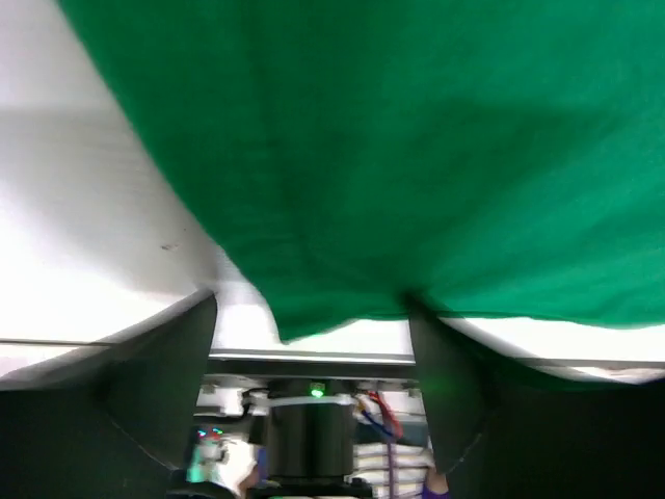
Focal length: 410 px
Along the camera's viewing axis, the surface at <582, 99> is 0.07 meters out.
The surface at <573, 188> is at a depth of 0.09 meters.
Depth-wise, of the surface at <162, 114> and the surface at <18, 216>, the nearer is the surface at <162, 114>.
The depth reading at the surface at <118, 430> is 0.08 meters.
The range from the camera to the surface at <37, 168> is 0.08 meters.
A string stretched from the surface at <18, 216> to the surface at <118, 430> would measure 0.06 meters.
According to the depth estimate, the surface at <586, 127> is 0.07 meters from the camera.
